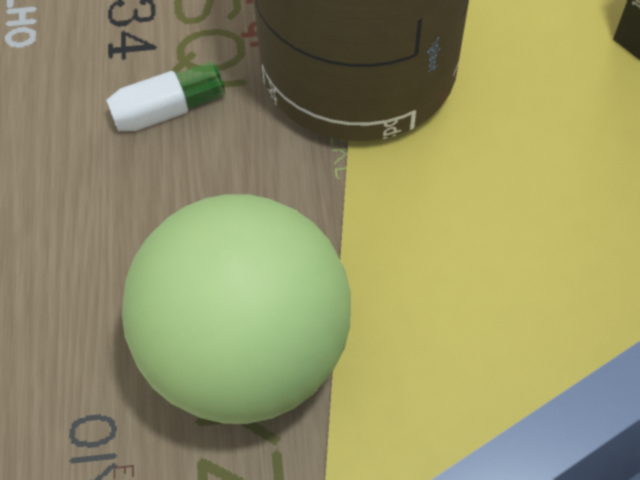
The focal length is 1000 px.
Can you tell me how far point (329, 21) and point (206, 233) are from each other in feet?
0.26

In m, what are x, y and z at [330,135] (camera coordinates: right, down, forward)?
(0.004, -0.037, 0.351)

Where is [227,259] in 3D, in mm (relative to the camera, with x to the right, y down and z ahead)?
(-24, 5, 263)

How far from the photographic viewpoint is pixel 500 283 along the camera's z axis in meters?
0.33

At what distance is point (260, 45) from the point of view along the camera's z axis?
0.34 metres

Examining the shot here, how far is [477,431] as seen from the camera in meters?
0.31

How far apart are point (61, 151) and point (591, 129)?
19.1 cm

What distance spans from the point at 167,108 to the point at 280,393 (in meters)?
0.13

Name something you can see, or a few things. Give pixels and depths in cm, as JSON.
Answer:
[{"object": "ball", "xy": [236, 308], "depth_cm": 26.0}]

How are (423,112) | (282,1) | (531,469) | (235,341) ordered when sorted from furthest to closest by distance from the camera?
(423,112) → (282,1) → (235,341) → (531,469)

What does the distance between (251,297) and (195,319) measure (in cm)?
1.6

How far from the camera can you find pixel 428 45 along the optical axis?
0.32 metres

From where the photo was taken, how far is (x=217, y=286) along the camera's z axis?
0.26 m

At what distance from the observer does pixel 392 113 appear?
340 millimetres

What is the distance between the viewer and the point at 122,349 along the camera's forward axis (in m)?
0.32

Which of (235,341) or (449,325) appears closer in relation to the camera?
(235,341)

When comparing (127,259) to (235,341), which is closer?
(235,341)

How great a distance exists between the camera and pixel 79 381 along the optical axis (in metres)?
0.32
